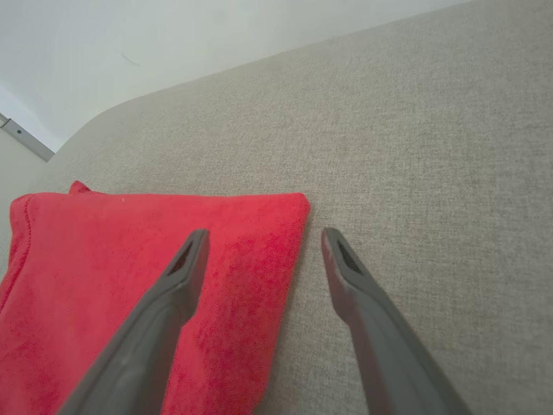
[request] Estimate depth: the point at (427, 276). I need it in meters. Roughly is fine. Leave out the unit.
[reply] 0.10
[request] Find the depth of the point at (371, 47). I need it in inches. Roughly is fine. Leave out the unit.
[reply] 8
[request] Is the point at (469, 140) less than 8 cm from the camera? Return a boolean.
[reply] false
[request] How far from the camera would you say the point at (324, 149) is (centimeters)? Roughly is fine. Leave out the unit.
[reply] 16
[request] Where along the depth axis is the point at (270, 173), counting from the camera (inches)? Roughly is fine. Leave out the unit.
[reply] 6
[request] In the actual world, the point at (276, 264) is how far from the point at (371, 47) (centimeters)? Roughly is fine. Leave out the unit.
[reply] 17
